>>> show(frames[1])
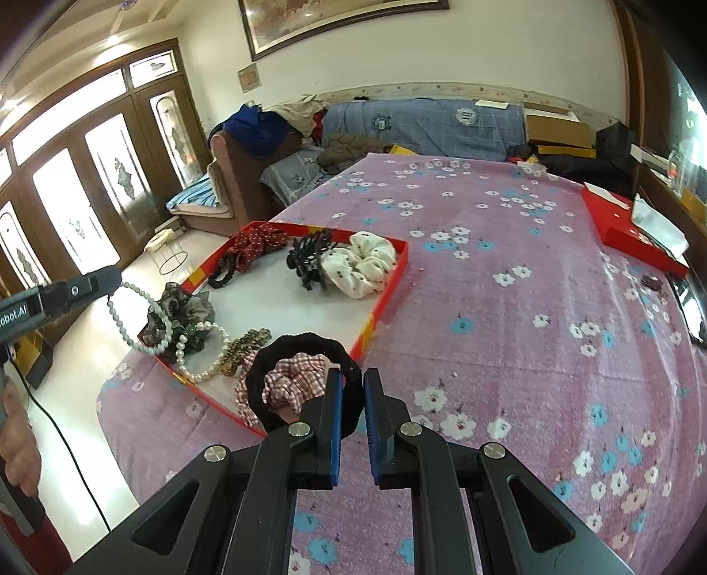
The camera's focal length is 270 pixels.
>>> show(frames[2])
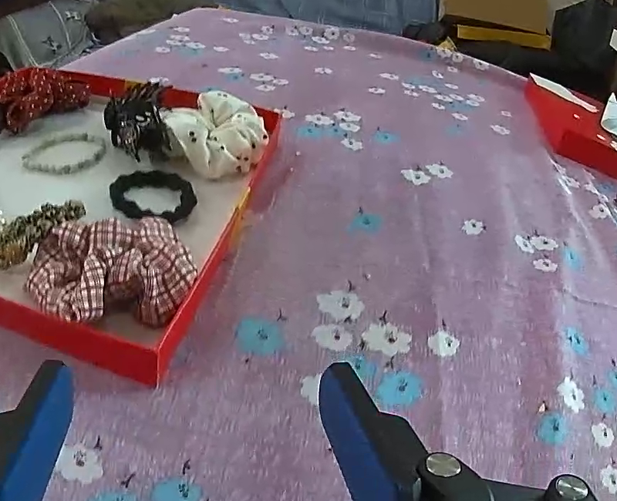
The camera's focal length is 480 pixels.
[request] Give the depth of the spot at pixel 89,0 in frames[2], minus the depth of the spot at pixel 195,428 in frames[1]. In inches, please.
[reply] 58.0 inches
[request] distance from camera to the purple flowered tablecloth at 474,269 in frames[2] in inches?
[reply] about 12.6 inches
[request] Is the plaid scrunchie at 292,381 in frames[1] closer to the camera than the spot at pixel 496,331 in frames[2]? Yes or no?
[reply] yes
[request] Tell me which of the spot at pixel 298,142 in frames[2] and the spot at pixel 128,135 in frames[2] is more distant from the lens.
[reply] the spot at pixel 298,142 in frames[2]
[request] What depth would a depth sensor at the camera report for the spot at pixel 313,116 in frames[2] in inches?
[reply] about 18.3 inches
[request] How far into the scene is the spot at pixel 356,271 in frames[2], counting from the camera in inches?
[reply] about 11.6 inches
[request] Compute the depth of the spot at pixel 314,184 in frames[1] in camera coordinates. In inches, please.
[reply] about 61.5 inches
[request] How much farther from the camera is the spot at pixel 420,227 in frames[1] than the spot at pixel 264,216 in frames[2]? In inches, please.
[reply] 2.8 inches
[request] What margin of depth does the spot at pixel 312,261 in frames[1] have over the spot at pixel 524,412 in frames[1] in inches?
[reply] about 4.9 inches
